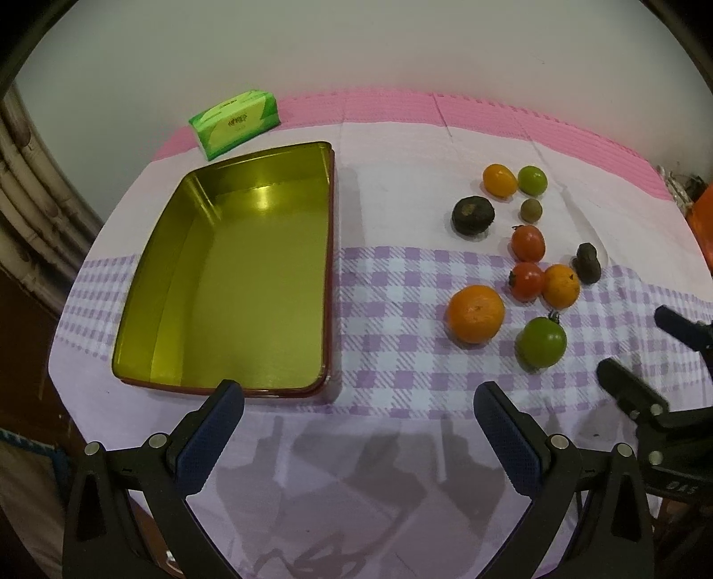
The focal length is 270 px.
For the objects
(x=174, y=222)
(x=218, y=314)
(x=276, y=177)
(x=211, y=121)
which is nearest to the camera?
(x=218, y=314)

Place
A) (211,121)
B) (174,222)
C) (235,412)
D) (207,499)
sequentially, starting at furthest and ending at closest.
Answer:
(211,121)
(174,222)
(207,499)
(235,412)

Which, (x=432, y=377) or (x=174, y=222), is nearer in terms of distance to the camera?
(x=432, y=377)

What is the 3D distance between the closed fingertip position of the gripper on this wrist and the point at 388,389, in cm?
5.4

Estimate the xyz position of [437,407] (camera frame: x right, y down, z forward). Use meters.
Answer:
(0.052, 0.071, 0.166)

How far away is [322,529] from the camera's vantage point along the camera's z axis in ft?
0.43

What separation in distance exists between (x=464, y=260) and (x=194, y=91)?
625 millimetres

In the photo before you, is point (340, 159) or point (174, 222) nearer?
point (174, 222)

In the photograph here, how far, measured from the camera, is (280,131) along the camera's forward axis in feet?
1.18

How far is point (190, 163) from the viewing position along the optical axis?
1.148ft

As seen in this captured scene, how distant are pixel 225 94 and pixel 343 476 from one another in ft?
2.15

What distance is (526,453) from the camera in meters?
0.06

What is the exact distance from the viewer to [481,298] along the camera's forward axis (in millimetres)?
168

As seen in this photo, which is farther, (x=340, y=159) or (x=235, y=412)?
(x=340, y=159)

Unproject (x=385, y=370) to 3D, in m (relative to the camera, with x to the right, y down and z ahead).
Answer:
(0.019, 0.048, 0.180)

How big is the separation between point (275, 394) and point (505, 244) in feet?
0.74

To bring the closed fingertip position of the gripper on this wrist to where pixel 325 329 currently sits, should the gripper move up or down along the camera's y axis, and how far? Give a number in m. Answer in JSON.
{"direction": "up", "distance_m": 0.019}

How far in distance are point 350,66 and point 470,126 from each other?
0.25 metres

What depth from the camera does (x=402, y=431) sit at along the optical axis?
16.0 cm

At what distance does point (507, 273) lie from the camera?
0.692 feet

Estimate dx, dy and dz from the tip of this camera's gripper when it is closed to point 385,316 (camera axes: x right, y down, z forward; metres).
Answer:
(0.020, -0.023, 0.069)

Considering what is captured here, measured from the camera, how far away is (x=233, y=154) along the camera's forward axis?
0.34 metres

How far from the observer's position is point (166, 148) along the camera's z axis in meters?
0.41

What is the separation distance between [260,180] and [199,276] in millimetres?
127

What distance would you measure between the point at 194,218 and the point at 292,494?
29.4cm

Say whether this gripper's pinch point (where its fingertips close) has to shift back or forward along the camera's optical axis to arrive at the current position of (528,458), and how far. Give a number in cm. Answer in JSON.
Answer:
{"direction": "back", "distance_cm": 7.2}

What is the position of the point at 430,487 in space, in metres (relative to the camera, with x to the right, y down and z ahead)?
(0.046, 0.120, 0.141)
